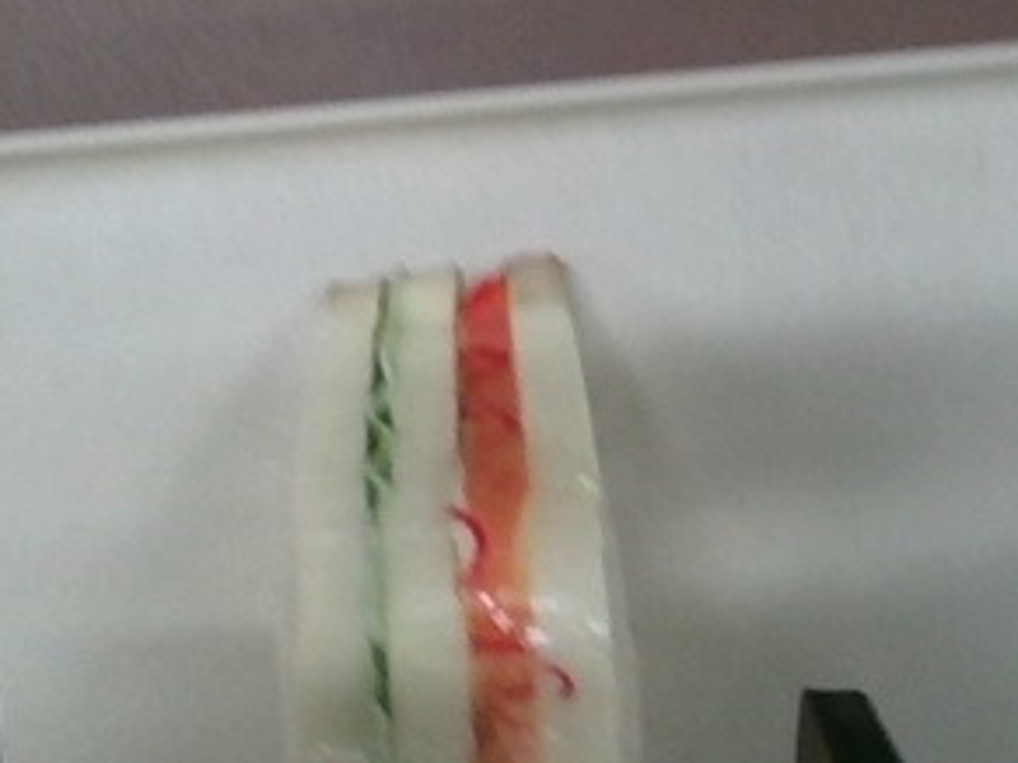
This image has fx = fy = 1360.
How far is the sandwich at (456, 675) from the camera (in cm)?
19.1
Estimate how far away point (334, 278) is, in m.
0.265
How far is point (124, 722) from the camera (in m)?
0.270
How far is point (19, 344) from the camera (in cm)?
26.5
